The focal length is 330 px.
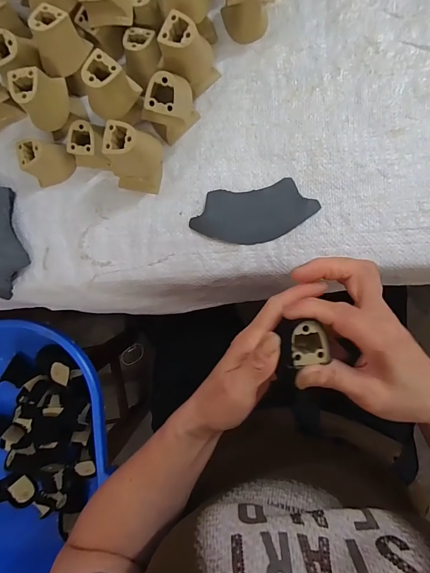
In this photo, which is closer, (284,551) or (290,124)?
(284,551)

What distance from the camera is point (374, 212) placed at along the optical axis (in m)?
0.325

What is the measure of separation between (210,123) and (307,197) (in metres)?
0.127

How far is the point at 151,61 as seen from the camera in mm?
321

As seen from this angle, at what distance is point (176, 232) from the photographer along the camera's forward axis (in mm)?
343

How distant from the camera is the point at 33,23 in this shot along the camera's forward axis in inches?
11.27

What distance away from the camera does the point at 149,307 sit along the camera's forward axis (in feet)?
1.257

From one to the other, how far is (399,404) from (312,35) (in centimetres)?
35.4

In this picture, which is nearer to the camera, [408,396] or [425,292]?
[408,396]

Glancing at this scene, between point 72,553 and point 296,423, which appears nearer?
point 72,553

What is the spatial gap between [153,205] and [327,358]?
230 millimetres

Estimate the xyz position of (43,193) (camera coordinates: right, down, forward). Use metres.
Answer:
(-0.188, -0.101, 0.360)

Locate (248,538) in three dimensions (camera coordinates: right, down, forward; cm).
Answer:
(2.2, 17.1, 22.3)

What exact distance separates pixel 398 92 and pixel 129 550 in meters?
0.486

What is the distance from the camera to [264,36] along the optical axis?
13.34 inches

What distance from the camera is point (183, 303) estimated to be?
0.385m

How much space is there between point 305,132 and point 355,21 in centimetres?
12.1

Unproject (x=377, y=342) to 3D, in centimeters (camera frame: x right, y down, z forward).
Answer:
(10.6, 3.6, 21.4)

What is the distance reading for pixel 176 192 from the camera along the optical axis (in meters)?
0.344

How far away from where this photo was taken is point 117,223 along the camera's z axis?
34.8cm

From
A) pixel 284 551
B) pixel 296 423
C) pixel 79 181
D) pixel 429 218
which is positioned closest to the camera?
pixel 284 551

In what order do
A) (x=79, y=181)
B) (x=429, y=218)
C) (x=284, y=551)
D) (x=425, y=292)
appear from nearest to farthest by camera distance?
(x=284, y=551)
(x=429, y=218)
(x=79, y=181)
(x=425, y=292)

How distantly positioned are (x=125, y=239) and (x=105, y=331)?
77.8cm
